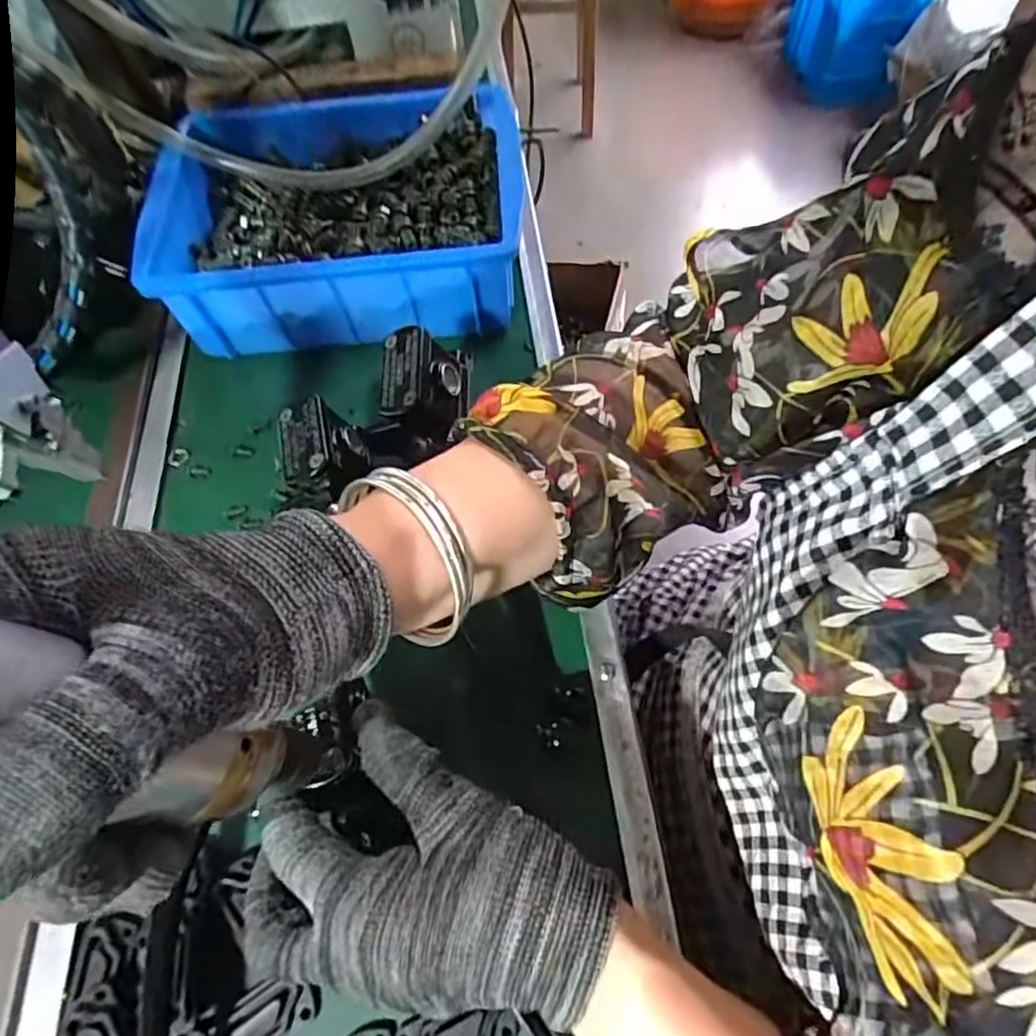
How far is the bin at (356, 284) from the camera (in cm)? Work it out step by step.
Edges: (133, 243), (524, 203)
Physical span ≈ 28.1 cm
Span in the image = √((524 - 133)² + (243 - 203)²) = 393 px
Focal length ≈ 650 px
Depth = focal length × physical span / span in the image = 650 × 28.1 / 393 = 46.5 cm
